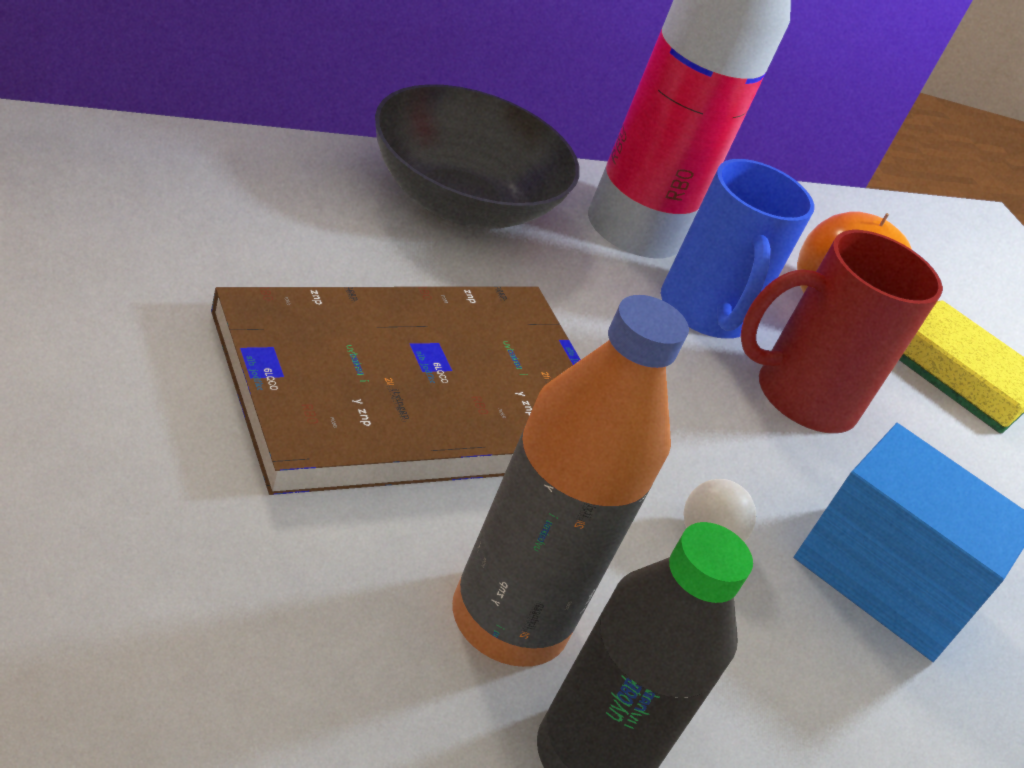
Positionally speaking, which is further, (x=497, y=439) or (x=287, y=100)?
(x=287, y=100)

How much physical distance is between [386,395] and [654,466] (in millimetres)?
209

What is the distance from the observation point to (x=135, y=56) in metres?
1.019

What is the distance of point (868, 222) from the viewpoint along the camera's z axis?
89.0cm

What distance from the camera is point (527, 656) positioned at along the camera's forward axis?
1.966ft

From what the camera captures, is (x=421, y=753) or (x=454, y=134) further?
(x=454, y=134)

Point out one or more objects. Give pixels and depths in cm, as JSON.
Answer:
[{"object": "sponge", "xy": [969, 366], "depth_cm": 88.1}, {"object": "mug", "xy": [736, 245], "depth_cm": 81.7}]

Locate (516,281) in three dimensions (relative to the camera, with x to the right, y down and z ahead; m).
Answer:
(0.003, -0.069, 0.842)

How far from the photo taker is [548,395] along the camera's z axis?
1.748 ft

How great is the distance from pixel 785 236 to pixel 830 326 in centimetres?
7.3

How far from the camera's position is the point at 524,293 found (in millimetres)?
801

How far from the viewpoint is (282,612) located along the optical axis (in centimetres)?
58.6

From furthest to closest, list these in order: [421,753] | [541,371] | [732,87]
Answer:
[732,87], [541,371], [421,753]

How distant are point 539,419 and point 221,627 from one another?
0.580 feet

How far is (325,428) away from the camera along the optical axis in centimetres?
65.7

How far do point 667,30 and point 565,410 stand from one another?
40.3 cm

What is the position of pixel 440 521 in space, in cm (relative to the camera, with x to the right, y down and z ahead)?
(-3.8, 7.2, 65.9)

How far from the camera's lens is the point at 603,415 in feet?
1.682
